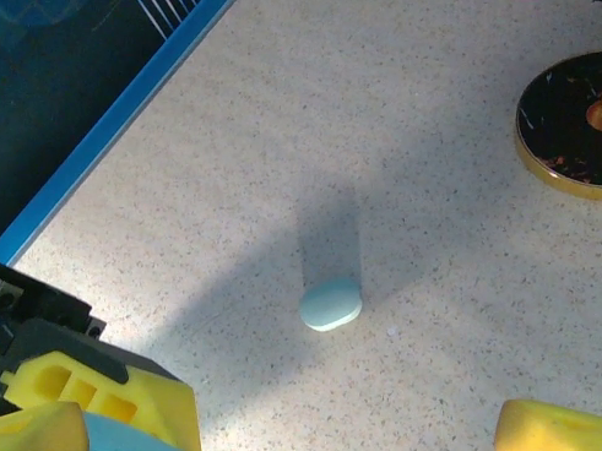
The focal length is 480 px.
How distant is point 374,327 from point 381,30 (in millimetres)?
373

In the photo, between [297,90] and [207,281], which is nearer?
[207,281]

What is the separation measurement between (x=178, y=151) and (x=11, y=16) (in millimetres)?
247

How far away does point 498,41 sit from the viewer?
0.54m

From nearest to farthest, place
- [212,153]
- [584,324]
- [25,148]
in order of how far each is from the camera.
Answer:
[584,324], [212,153], [25,148]

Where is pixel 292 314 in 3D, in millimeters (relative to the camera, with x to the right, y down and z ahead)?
(-9, 88, 472)

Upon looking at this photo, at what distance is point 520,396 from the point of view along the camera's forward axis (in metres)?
0.38

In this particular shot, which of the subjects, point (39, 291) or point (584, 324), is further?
point (584, 324)

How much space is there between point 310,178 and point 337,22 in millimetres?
234

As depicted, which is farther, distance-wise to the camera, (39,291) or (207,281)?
(207,281)

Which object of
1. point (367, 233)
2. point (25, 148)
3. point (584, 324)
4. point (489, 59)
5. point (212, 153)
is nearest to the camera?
point (584, 324)

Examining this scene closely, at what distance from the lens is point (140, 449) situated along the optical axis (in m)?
0.11

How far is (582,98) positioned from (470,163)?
0.11 metres

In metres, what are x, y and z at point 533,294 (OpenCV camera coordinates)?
(0.200, 0.060, 0.416)

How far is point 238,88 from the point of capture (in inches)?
24.96

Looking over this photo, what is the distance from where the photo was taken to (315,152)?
1.806ft

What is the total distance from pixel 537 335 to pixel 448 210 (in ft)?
0.46

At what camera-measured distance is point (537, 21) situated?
54.0 centimetres

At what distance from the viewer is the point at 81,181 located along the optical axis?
65.6cm

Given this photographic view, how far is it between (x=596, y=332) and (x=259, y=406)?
29.4 centimetres

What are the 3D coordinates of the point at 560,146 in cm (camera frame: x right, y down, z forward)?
(23.6, -7.2, 44.6)

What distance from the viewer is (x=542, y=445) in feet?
0.25

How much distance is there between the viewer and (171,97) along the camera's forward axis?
0.67m
